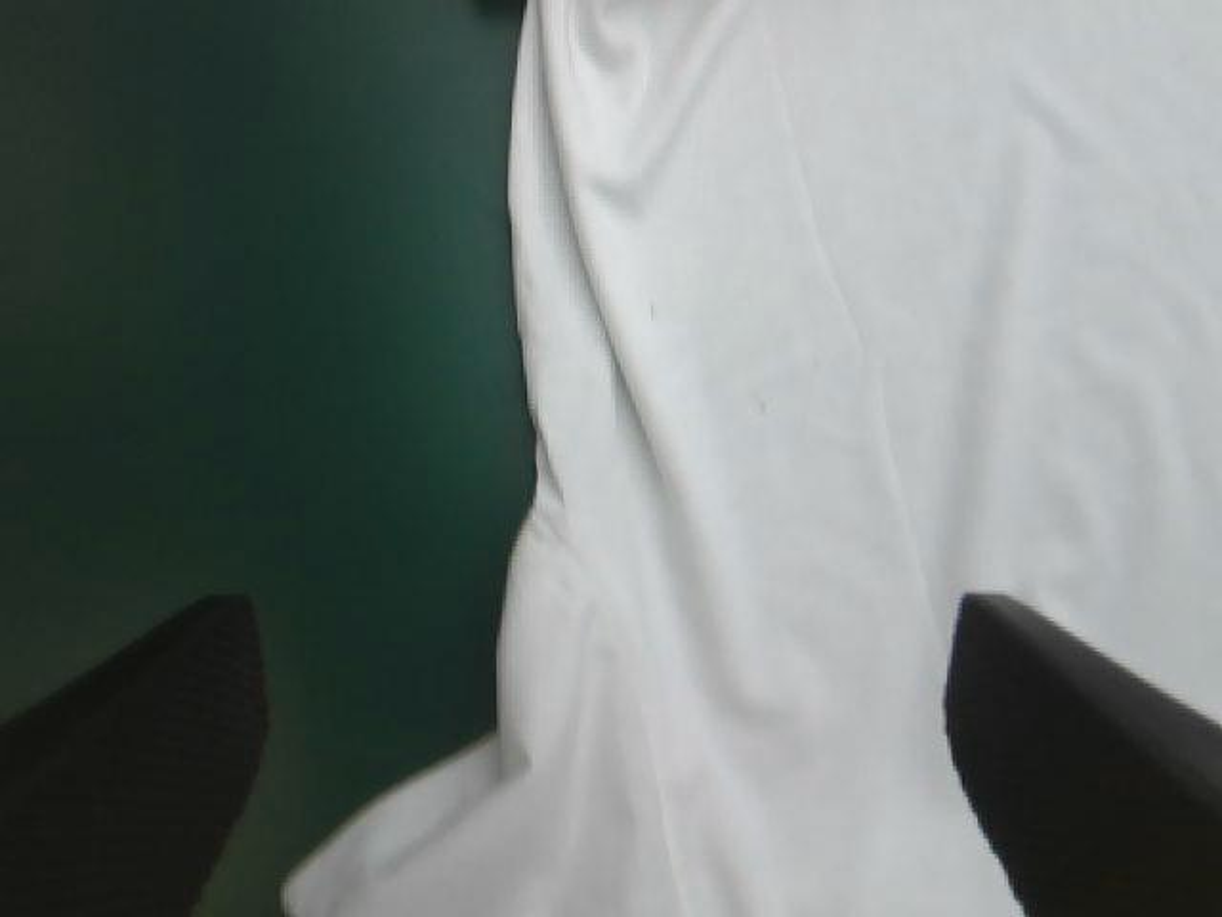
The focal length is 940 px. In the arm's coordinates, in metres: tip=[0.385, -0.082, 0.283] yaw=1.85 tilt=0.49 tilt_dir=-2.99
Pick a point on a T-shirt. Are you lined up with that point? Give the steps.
T-shirt: at (858, 442)
Spot straight below the gripper: (568, 577)
Error right in the picture ≈ 0.103 m
Error up in the picture ≈ 0.044 m
Picture right, in the arm's axes = (cos(yaw), sin(yaw)) = (cos(1.85), sin(1.85)) = (-0.276, 0.961)
Picture up, in the arm's axes = (-sin(yaw), cos(yaw)) = (-0.961, -0.276)
Move = error right × picture right + error up × picture up = 0.103 × (-0.276, 0.961) + 0.044 × (-0.961, -0.276) = (-0.071, 0.087) m
Target = tip + move = (0.385, -0.082) + (-0.071, 0.087) = (0.314, 0.005) m
Length of the move = √((-0.071)² + 0.087²) = 0.112 m
Lined up (within 0.02 m)? 0.112 ≥ 0.02, so no
